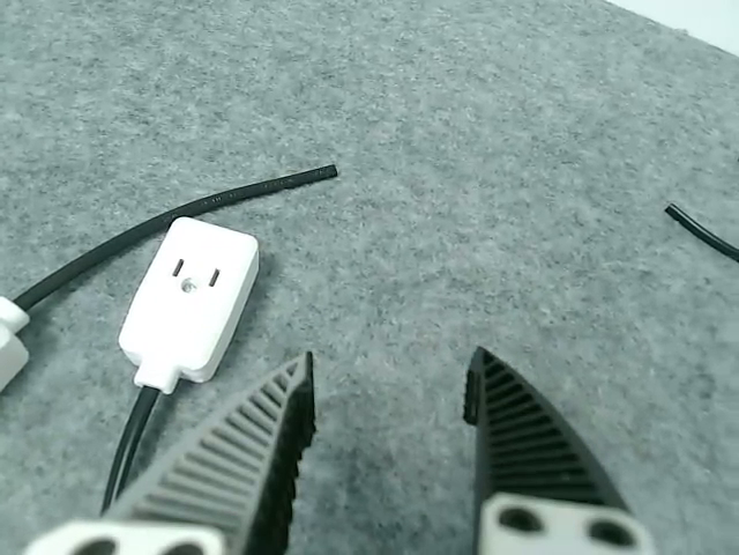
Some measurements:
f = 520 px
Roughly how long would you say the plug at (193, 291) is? 5.4 cm.
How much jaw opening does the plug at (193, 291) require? 3.1 cm.
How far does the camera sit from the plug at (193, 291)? 16.2 cm.
